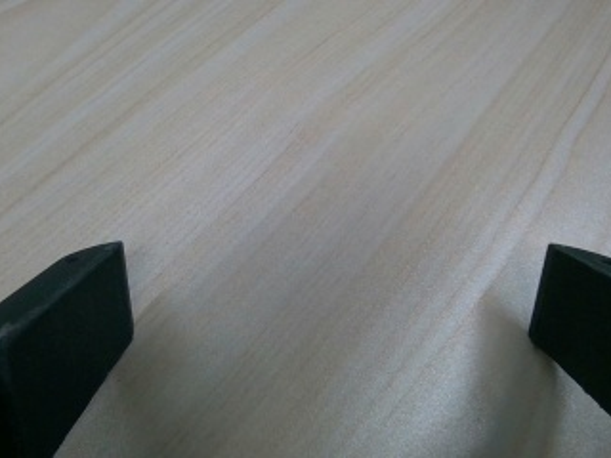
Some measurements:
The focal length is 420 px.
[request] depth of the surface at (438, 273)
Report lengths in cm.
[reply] 10.4 cm
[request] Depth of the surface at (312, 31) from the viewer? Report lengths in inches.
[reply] 5.7 in
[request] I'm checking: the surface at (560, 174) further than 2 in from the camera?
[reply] yes
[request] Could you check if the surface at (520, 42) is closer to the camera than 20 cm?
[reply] yes
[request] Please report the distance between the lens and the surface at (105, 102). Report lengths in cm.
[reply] 12.8 cm
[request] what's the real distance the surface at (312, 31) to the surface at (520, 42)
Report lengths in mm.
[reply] 72 mm
